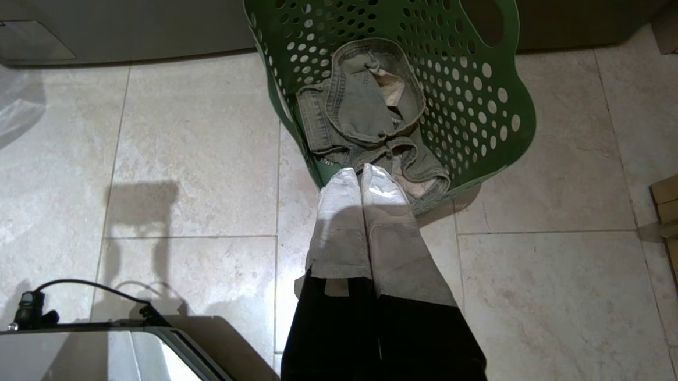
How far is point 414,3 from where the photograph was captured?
587mm

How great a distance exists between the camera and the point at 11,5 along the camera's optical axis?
0.629 m

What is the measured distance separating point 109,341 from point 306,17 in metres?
0.533

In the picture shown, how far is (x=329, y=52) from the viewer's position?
0.693m

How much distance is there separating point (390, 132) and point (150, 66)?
0.546 m

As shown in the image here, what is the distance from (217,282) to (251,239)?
9.8 centimetres

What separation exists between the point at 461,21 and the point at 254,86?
446 mm

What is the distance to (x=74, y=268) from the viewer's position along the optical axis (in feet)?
2.227

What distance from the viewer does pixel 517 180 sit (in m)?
0.732

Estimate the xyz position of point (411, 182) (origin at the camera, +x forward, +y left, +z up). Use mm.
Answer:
(696, -132, 15)

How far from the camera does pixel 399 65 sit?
27.84 inches

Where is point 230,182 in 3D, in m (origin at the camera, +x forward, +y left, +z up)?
(0.729, 0.212, 0.016)

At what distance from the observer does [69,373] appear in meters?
0.418

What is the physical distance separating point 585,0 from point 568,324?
1.867 feet

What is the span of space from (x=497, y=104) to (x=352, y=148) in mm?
271

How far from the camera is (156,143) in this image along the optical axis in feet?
2.475

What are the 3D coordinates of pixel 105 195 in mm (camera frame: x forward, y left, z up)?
(721, 460, -9)

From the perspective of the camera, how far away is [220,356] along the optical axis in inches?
25.09
